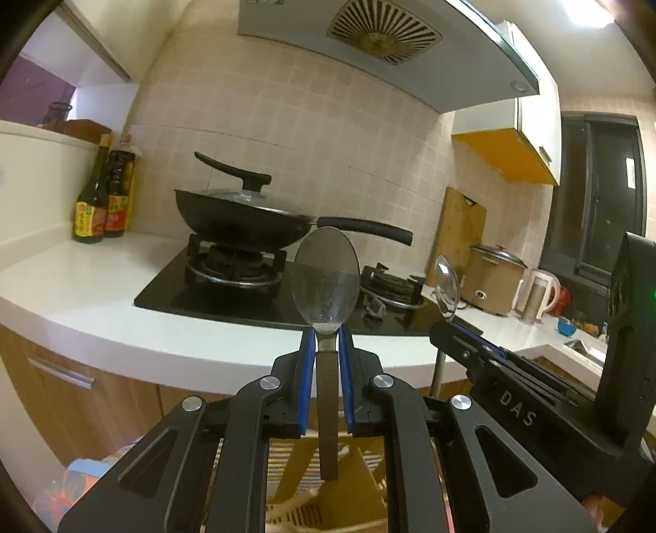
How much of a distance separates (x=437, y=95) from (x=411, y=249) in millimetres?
659

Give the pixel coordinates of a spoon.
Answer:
[327, 279]

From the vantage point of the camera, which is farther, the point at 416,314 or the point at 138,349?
the point at 416,314

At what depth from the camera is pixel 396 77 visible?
71.4 centimetres

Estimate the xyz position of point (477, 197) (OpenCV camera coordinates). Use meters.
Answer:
(0.746, -0.374, 1.057)

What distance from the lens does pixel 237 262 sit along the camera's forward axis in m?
0.49

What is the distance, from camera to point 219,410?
0.07m

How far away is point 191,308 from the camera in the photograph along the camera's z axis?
1.046 ft

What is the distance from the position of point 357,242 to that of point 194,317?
700mm

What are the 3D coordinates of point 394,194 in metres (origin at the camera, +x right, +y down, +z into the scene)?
(0.258, -0.299, 0.916)

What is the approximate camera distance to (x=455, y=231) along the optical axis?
1023mm

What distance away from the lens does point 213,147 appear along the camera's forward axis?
0.67 metres

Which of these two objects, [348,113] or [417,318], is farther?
[348,113]

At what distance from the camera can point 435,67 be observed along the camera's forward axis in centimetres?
56.9

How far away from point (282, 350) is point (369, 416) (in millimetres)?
247

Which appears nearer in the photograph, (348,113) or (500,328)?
(500,328)

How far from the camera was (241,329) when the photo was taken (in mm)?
317

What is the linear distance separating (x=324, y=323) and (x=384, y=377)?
4.9 cm
